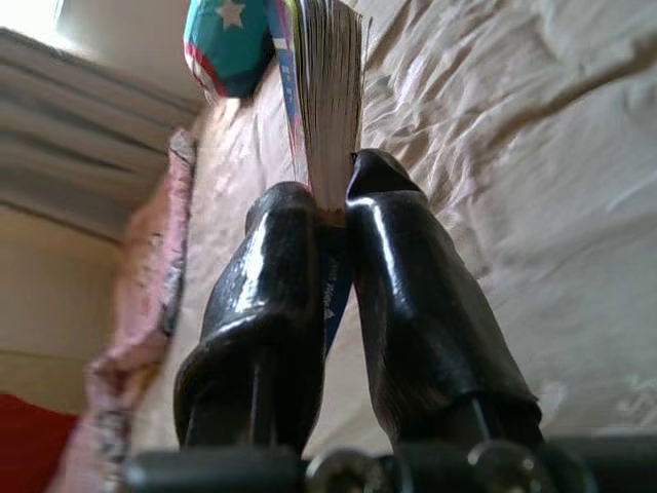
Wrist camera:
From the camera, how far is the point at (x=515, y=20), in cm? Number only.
39.0
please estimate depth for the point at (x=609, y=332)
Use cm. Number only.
23.0
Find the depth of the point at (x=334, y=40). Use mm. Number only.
96
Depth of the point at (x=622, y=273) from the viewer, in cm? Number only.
23.5
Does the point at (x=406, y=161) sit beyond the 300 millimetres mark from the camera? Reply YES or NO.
YES.
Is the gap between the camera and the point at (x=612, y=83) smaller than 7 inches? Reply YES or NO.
NO.
